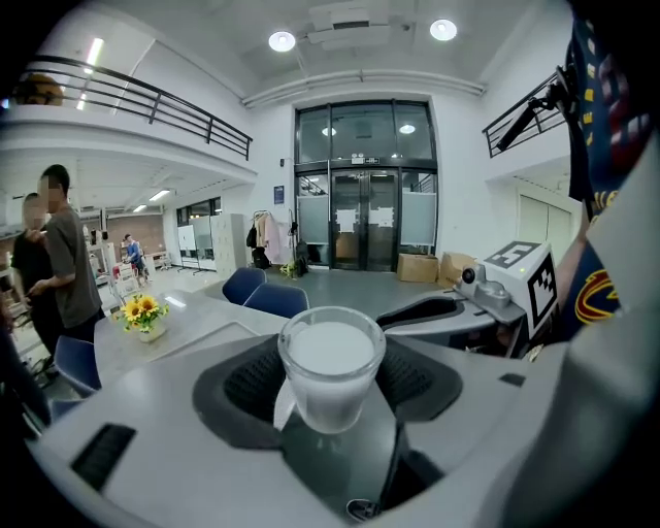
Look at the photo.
For this image, determine the depth of point (406, 186).
3.26 m

Between point (272, 169) and point (394, 394), how far is it?
4.44 m

From this vantage point, how far off is point (367, 270)?
3.83 m

Which object lies further away from the lens, point (272, 169) or point (394, 394)?
Point (272, 169)

